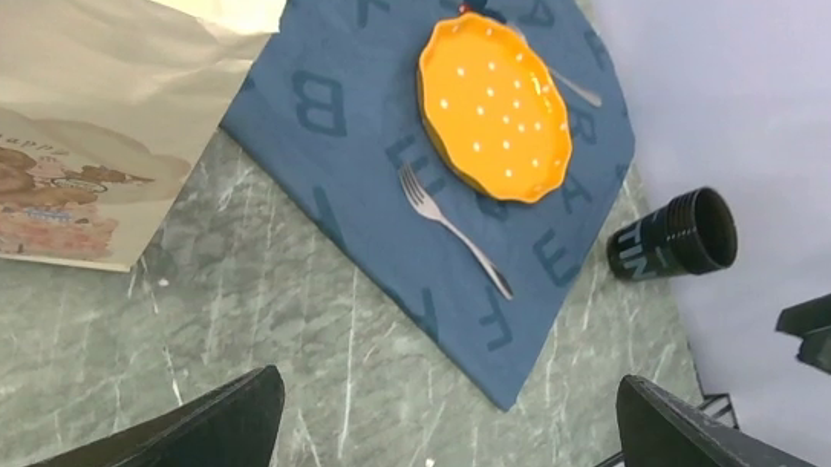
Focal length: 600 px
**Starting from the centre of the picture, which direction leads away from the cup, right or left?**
Left

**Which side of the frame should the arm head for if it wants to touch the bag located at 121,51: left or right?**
Left

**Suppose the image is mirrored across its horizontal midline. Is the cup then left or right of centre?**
Right

